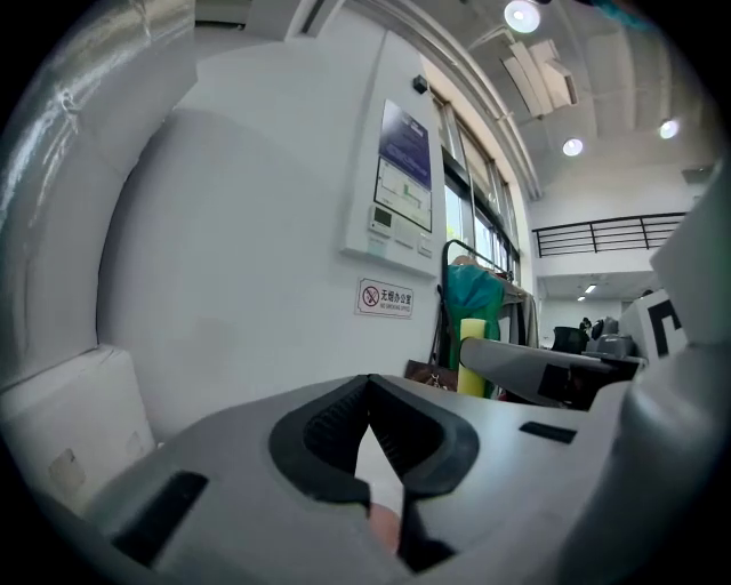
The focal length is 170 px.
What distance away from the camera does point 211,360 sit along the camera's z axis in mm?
300

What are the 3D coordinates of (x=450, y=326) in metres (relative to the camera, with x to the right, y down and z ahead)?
(0.359, 0.144, 0.678)

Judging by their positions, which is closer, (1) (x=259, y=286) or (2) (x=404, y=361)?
(1) (x=259, y=286)

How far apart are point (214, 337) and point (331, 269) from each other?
344 mm

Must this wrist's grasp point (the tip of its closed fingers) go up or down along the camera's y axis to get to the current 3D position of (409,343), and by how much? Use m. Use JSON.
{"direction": "down", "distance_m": 0.146}

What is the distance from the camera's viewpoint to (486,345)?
0.102 m

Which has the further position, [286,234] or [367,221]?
[367,221]

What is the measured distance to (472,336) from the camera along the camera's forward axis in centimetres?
12.0

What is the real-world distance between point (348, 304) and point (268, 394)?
33.0 centimetres

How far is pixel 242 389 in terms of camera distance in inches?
13.09

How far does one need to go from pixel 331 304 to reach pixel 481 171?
149.32 inches

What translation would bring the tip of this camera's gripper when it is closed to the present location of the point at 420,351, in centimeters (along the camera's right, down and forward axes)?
(22.0, 19.1, 56.3)

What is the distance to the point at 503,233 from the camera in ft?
7.508

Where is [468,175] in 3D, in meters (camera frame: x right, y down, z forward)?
(1.192, -1.350, 1.593)

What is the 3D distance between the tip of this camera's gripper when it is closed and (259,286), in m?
0.378

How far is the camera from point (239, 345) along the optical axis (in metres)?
0.340

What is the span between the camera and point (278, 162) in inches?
15.25

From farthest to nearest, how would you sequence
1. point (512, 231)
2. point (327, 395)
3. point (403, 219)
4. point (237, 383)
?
1. point (512, 231)
2. point (403, 219)
3. point (237, 383)
4. point (327, 395)

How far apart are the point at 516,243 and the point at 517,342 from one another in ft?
12.440

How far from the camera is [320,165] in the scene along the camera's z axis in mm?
457

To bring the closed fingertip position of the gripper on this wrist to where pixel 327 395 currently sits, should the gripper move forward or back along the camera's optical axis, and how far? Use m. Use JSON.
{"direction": "back", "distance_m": 0.030}

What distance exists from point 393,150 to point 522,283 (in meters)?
4.102

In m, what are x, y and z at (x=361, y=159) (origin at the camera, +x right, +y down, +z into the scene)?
(-0.013, -0.447, 0.497)

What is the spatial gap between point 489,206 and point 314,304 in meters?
2.620

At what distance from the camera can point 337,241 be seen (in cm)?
49.4

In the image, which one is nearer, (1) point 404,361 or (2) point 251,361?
(2) point 251,361

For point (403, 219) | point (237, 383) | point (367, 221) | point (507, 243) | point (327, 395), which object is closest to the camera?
point (327, 395)
